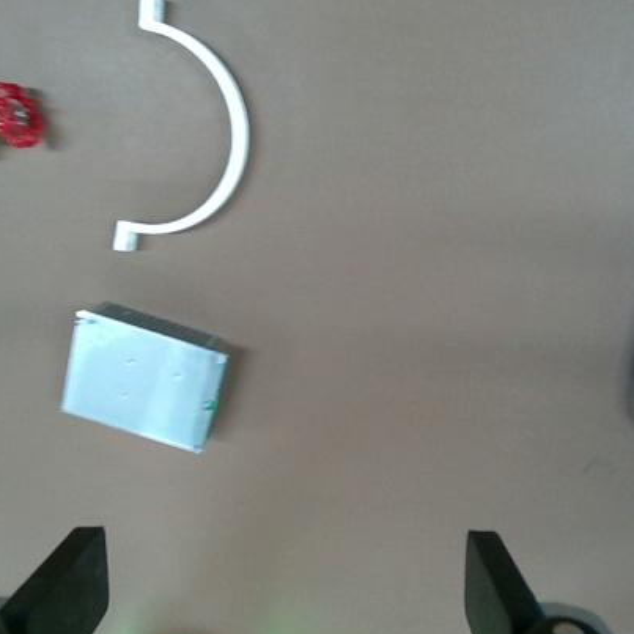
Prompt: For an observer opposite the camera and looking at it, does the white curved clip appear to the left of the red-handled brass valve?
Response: yes

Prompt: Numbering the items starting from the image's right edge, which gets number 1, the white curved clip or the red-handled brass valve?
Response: the white curved clip

